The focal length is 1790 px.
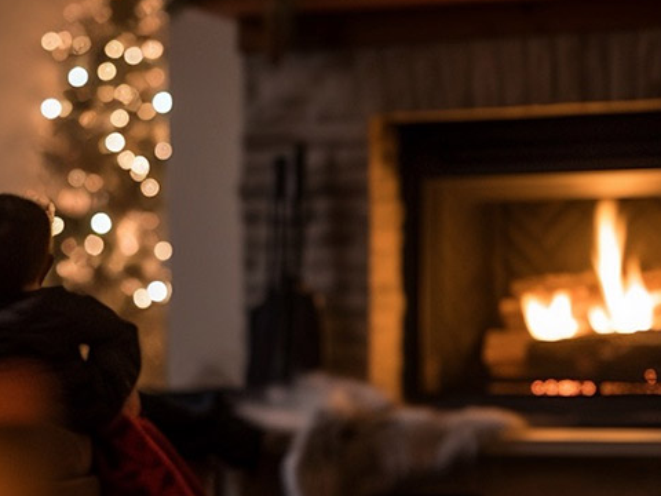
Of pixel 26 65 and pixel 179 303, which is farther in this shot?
pixel 26 65

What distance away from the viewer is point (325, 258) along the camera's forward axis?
4.46m

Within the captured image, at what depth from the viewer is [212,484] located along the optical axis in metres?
4.12

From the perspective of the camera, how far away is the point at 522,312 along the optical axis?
14.8 ft

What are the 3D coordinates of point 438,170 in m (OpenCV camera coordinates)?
(0.27, -0.20, 4.51)

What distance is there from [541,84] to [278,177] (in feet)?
2.28

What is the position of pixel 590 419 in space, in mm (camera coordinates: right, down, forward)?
(625, 413, 4294)

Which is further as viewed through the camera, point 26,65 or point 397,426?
point 26,65

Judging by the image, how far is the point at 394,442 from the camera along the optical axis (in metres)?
3.96

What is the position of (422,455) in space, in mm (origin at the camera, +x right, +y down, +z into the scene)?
(202, 458, 3942)

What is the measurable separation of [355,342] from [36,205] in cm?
147

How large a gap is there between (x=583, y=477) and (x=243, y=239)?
113cm

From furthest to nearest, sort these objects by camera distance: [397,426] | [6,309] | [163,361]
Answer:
[163,361], [397,426], [6,309]

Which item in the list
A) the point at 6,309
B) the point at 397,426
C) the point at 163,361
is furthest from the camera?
the point at 163,361

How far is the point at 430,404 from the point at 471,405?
0.44 ft

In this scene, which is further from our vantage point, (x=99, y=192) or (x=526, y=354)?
(x=99, y=192)

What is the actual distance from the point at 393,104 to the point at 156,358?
2969mm

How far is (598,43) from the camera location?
167 inches

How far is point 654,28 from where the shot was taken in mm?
4213

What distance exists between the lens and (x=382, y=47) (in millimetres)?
4459

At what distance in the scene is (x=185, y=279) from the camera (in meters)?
4.67

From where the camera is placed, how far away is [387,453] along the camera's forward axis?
3.96m

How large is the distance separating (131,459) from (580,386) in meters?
1.53
